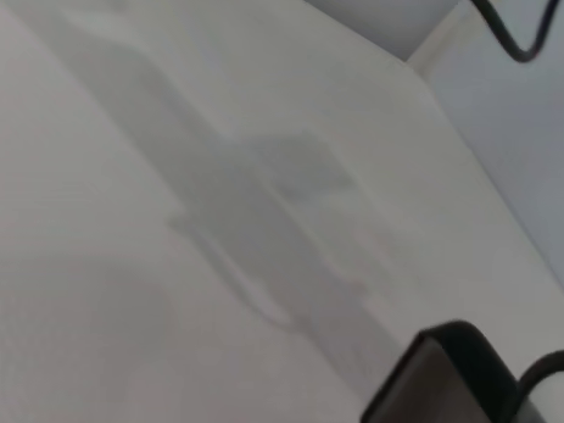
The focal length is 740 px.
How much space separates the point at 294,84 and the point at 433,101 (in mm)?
218

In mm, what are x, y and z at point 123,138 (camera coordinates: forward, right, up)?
(304, -64, 30)

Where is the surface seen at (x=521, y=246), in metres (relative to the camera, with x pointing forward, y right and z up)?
(0.532, 0.174, -0.026)

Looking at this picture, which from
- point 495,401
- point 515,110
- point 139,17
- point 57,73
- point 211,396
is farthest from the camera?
point 515,110

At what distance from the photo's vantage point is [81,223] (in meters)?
0.252

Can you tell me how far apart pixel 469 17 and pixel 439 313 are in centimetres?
35.0

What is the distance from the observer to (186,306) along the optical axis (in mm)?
256

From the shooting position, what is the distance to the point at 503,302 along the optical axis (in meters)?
0.439

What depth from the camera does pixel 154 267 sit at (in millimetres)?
259

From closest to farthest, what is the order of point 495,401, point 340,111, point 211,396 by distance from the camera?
point 495,401, point 211,396, point 340,111

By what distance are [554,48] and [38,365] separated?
483 millimetres

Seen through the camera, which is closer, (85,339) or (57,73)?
(85,339)

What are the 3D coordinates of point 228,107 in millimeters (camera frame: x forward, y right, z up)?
(385, -28, 54)

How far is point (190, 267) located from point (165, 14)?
19.8 cm

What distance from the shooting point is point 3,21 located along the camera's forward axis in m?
0.308

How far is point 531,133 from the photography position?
0.563 meters

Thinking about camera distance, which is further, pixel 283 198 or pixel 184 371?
pixel 283 198

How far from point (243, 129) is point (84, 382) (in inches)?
7.63

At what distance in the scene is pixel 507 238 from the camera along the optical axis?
0.525 metres

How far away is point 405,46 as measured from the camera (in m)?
0.670

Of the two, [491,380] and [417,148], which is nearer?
[491,380]

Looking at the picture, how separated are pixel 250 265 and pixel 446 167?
0.954 feet

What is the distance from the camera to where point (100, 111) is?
12.09 inches
